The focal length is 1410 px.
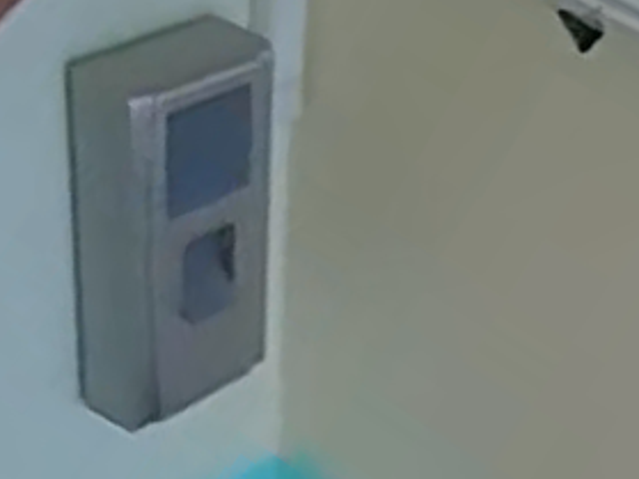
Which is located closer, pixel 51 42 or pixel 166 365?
pixel 51 42

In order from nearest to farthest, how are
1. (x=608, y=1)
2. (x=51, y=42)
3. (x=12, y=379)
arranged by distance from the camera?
(x=608, y=1), (x=51, y=42), (x=12, y=379)

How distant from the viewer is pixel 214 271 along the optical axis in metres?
0.551

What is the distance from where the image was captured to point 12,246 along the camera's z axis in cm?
51.5

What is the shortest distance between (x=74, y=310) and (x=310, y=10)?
153 mm

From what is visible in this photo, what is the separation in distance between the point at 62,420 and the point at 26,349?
41mm

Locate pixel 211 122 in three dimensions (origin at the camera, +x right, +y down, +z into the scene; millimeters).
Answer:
(-39, -43, 516)

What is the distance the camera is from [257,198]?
0.551 m

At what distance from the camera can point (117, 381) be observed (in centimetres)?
55.5

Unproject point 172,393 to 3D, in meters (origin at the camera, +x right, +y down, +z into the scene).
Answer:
(-0.058, 0.061, 0.557)

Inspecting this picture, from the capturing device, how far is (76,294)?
545 mm

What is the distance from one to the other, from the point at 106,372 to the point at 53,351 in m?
0.024

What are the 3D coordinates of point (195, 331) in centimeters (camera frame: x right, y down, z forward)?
(-4.9, 3.6, 55.3)

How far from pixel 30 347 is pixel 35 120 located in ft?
0.310

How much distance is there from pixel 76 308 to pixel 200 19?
0.402 ft

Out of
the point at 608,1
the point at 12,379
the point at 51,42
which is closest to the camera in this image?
the point at 608,1

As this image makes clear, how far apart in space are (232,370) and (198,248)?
0.226 ft

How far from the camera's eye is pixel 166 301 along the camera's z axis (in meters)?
0.534

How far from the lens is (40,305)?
0.535 metres

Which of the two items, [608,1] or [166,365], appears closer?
[608,1]

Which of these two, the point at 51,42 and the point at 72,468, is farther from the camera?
the point at 72,468

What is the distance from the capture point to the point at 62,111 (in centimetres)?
50.4

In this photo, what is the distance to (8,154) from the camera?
49.5 cm
